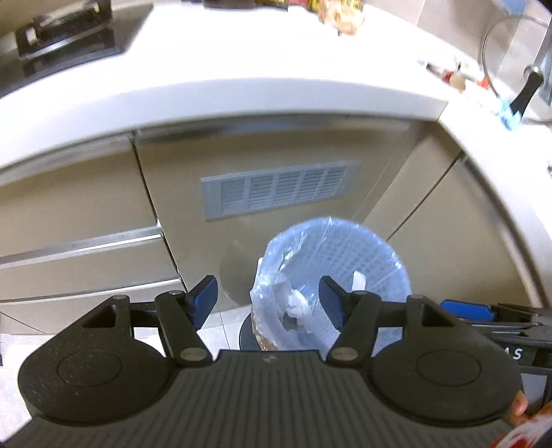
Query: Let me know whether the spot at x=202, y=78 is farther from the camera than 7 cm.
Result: yep
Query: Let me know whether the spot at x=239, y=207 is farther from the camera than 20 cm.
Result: yep
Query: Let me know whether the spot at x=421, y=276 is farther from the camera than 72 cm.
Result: nope
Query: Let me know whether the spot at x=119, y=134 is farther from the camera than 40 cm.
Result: nope
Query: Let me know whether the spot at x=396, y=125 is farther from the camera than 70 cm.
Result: nope
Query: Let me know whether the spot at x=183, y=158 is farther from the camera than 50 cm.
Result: nope
